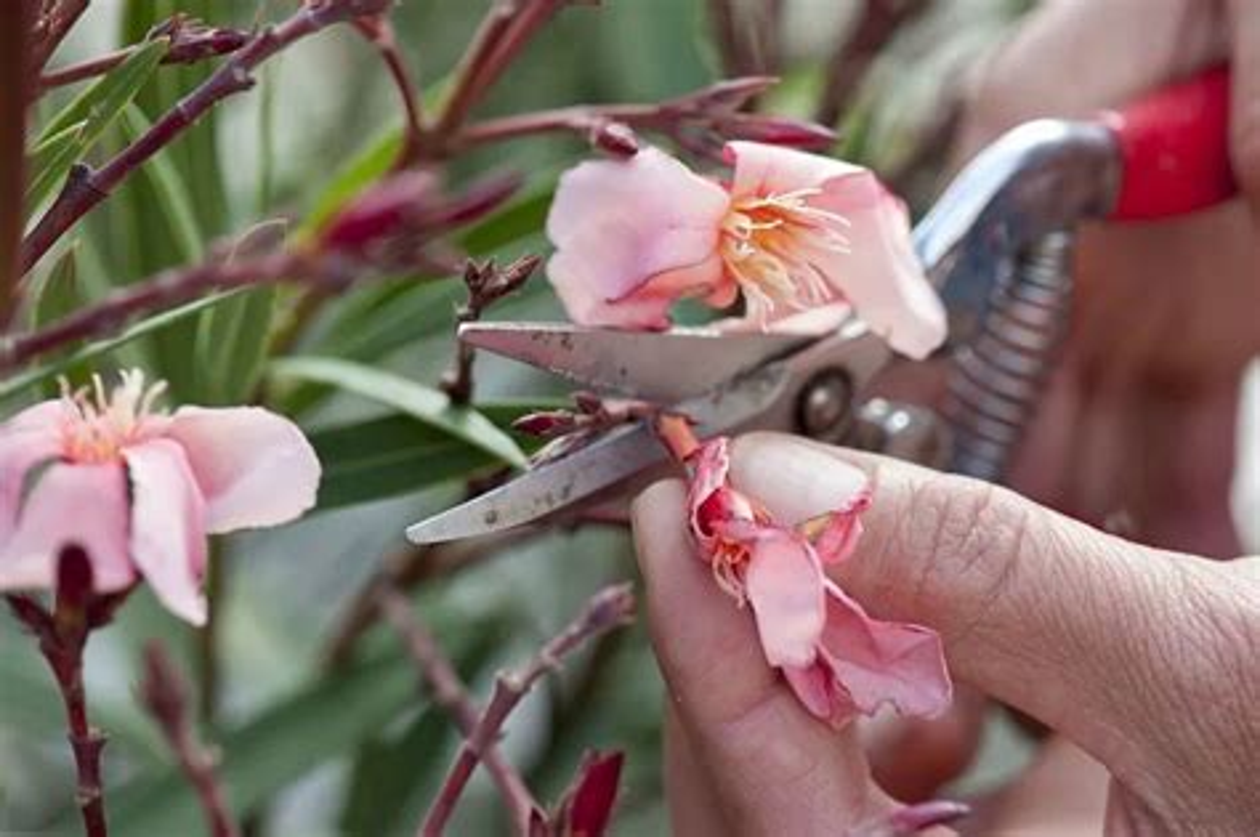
Between the surface at column 1200, row 596 and the pruning shears at column 838, row 370, how much farther out is the latter?
My estimate is 2.3 inches.
If I'm looking through this camera, how far away is the shear blade at column 633, row 357?
Maybe 16.3 inches.
What's the distance between the surface at column 227, row 431 and the shear blade at column 633, row 357?
The distance is about 3.1 inches.
